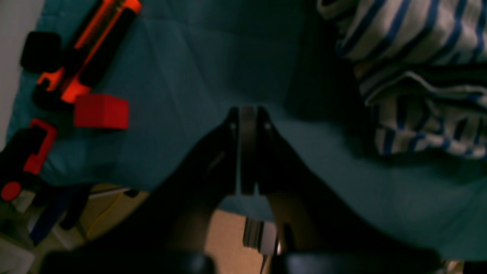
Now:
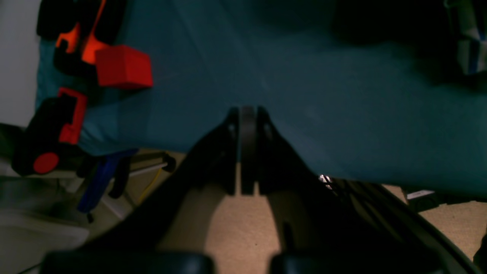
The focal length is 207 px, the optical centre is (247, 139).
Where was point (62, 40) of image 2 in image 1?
[45, 79]
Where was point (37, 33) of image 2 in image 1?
[20, 64]
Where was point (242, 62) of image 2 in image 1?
[210, 119]
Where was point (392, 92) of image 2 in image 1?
[327, 160]
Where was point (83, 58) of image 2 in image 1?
[62, 97]
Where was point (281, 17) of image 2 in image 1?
[246, 89]
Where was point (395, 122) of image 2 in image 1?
[329, 185]
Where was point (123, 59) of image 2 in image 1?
[102, 105]
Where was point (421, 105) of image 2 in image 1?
[348, 173]
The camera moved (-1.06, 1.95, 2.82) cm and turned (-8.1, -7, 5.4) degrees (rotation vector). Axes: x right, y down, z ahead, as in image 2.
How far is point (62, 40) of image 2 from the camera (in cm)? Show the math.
Same point in image 1: (45, 79)
Lens distortion: small
With the camera's turn undone = (45, 79) rotated by (8.1, 7, -5.4) degrees = (77, 71)
Disparity in y = 71 - 40 = 31 px
Pixels from centre = 71 - 139 = -68 px
Depth = (focal length * move down - pixels from centre * move ahead) / disparity = (207 * 1.95 - (-68) * 2.82) / 31 = (403.65 - (-191.76)) / 31 = 595.41 / 31 = 19.2 cm
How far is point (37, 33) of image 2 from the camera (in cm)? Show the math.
Same point in image 1: (20, 64)
Lens distortion: too large to triangulate
Depth ~ 21.8 cm
